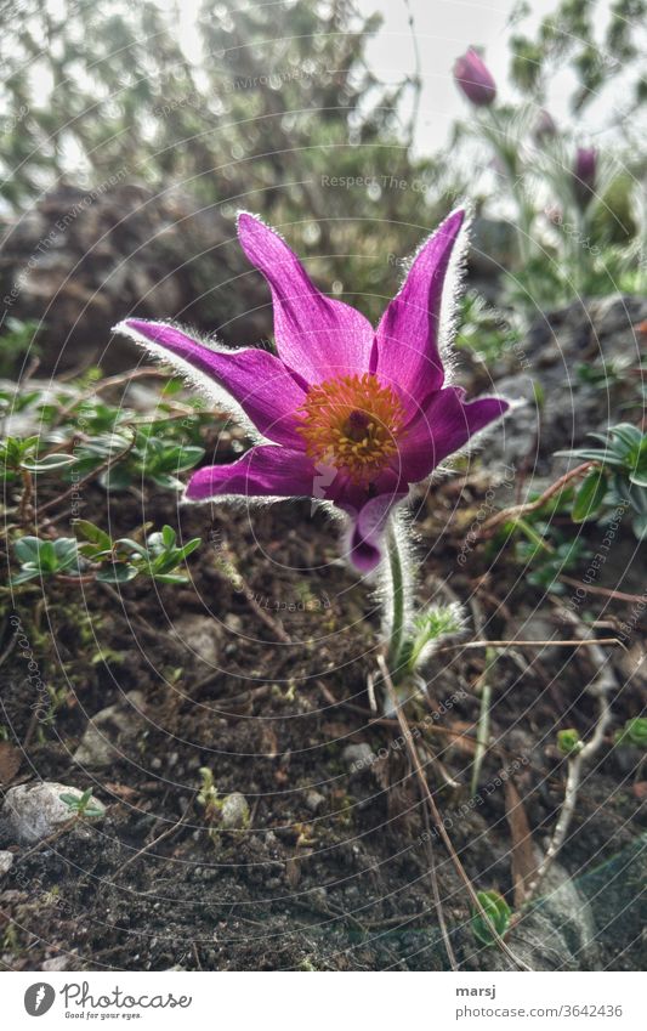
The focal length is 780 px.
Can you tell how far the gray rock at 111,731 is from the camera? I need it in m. 0.153 meters
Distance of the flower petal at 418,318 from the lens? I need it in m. 0.132 meters
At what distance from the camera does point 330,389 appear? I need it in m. 0.138 meters
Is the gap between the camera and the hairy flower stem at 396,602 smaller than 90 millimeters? No
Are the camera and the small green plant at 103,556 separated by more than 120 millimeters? Yes
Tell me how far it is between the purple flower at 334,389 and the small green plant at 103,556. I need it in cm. 5.8 centimeters
